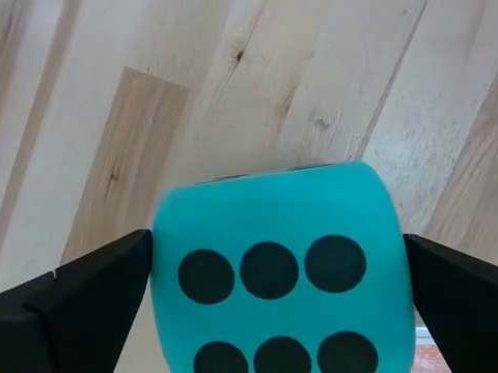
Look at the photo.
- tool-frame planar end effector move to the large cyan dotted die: right: 0.000 m / down: 0.004 m
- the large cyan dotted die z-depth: 0.099 m
